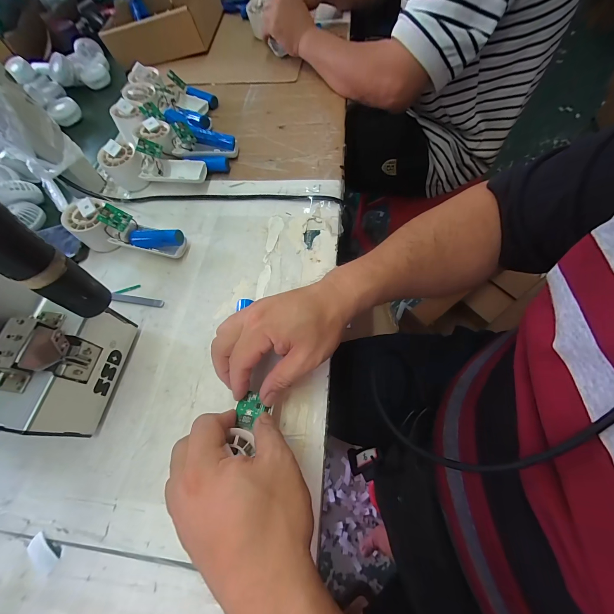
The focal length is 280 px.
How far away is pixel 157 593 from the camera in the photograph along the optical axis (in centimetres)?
23.4

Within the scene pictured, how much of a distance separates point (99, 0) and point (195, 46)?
1.953 ft

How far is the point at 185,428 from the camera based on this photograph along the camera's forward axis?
29.6cm

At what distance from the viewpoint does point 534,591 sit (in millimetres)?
184

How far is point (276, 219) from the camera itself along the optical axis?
0.406 metres

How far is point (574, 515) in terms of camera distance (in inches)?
6.71

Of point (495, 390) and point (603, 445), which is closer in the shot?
point (603, 445)

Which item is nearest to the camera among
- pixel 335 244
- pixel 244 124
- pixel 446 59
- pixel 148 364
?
pixel 148 364

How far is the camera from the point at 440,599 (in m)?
0.294

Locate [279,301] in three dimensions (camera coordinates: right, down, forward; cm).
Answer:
(-2.4, -0.5, 24.6)

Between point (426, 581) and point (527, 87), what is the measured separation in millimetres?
814

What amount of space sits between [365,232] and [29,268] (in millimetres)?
1183

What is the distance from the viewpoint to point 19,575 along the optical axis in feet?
0.813

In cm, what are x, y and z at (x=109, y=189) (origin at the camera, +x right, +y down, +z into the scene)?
(-33.9, -20.2, 47.7)

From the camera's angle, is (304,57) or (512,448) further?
(304,57)

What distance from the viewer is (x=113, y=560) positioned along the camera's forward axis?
0.814 ft

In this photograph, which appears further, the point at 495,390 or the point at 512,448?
the point at 495,390

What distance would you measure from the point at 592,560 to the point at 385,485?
0.210m

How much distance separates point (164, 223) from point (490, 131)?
683mm

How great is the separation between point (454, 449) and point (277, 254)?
0.300m

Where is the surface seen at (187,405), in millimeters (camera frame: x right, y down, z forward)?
(-131, 108, 304)

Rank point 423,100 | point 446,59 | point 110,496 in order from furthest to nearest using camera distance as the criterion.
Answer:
point 423,100 > point 446,59 > point 110,496

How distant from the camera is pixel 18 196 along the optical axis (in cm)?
44.7
